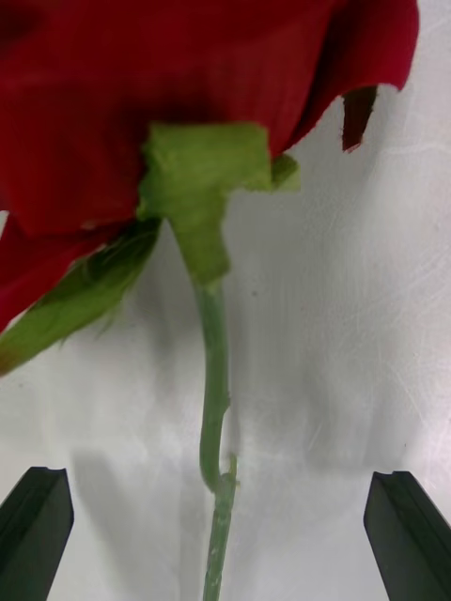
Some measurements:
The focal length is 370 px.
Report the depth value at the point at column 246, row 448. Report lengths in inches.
The point at column 246, row 448 is at a depth of 4.3 in.

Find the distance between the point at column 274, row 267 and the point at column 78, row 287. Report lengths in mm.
In the real scene, the point at column 274, row 267 and the point at column 78, row 287 are separated by 47 mm, point to point.

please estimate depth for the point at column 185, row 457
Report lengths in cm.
Measured from the camera, the point at column 185, row 457 is 11.3 cm away.

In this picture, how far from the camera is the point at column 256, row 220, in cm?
The range from the camera to the point at column 256, row 220 is 8.6 cm.

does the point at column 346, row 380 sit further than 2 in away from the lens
yes

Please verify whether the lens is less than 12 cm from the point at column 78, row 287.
yes

